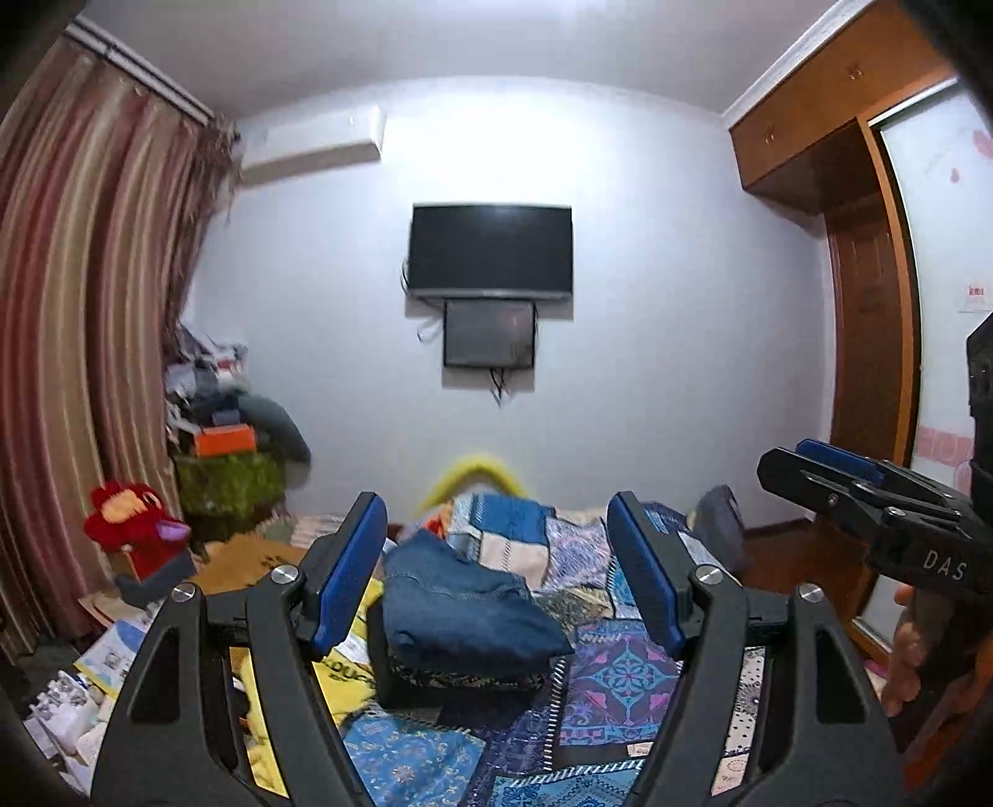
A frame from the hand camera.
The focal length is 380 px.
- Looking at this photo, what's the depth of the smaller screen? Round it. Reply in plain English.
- The estimated depth of the smaller screen from the camera is 1.6 meters.
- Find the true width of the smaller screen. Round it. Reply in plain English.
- In reality, the smaller screen is 0.4 meters wide.
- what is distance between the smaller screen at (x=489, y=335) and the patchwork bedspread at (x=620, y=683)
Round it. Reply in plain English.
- Going straight from the smaller screen to the patchwork bedspread covers 1.4 meters.
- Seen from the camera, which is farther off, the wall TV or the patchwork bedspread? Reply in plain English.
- Comparing the patchwork bedspread and the wall TV, the more distant object is the wall TV.
